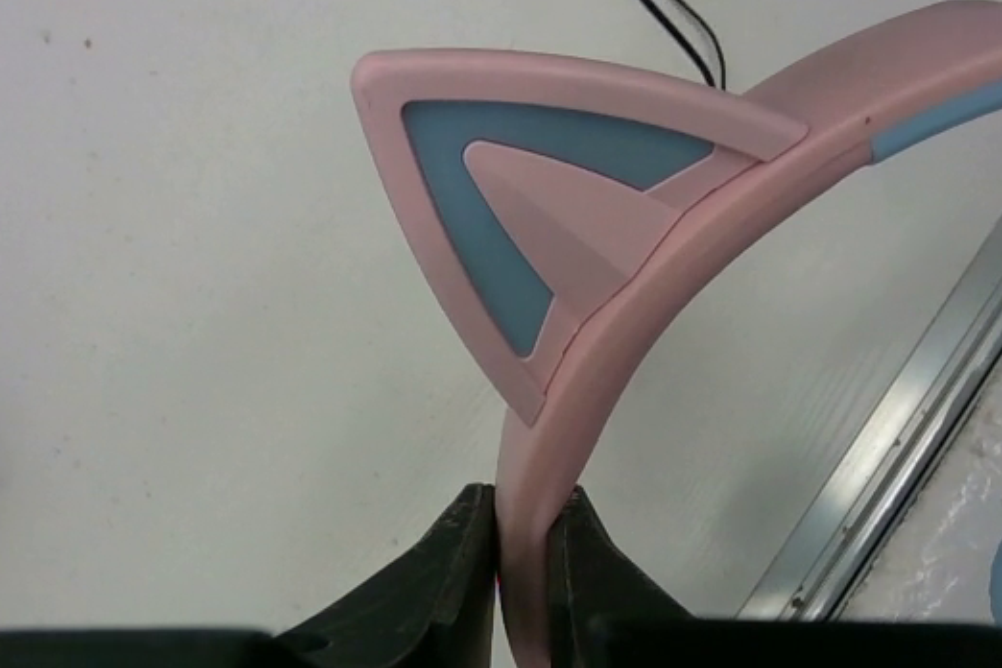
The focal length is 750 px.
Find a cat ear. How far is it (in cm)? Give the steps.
Pixel: (536, 169)
Opposite edges: (428, 51), (647, 258)
Size in the image = √((647 - 428)² + (258 - 51)²) = 301 px
Actual size ≈ 3.9 cm
Distance = focal length × actual size / size in the image = 750 × 3.9 / 301 = 9.7 cm
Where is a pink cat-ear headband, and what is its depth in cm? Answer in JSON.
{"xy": [571, 196], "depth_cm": 10.1}
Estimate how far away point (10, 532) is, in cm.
40.1
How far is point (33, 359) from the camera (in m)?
0.41
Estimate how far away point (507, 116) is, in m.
0.10
